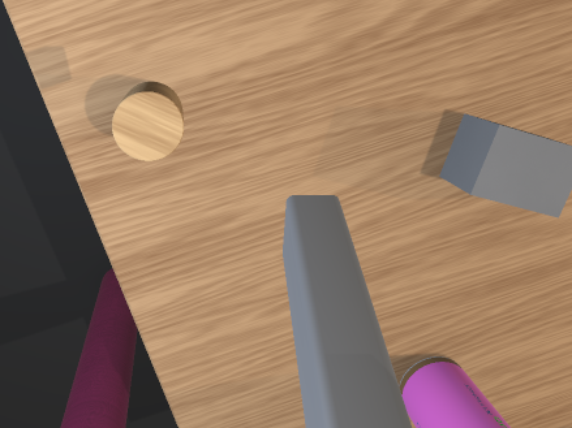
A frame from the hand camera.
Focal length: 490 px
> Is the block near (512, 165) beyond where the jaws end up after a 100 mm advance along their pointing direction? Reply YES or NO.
YES
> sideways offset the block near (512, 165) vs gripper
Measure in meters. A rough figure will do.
right 0.20
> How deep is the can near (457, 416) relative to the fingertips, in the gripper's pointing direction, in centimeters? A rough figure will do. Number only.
10
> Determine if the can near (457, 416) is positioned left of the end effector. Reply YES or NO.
NO
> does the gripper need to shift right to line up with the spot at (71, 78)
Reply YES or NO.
NO
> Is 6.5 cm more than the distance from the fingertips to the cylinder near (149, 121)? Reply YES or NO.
NO
